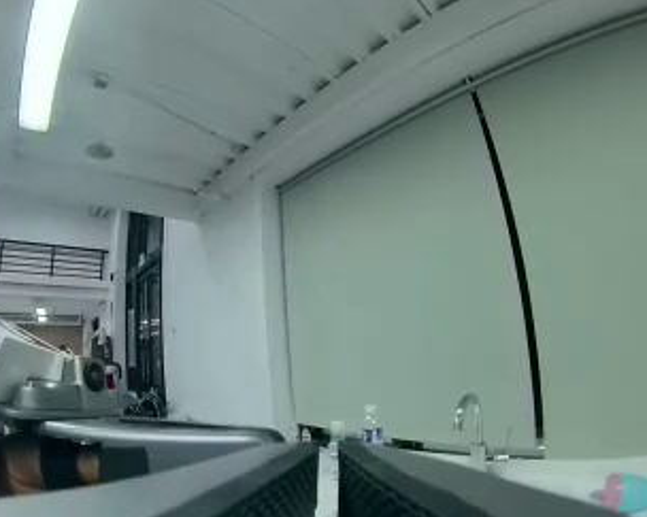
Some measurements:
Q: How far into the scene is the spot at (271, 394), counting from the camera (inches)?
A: 95.5 in.
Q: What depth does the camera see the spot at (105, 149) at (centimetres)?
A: Roughly 206.6 cm.
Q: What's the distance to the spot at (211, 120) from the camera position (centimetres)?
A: 242.1 cm from the camera.
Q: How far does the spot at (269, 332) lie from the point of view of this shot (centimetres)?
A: It's 257.3 cm away.
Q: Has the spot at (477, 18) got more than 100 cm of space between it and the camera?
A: Yes.
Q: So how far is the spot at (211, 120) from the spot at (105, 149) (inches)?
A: Just about 33.4 in.
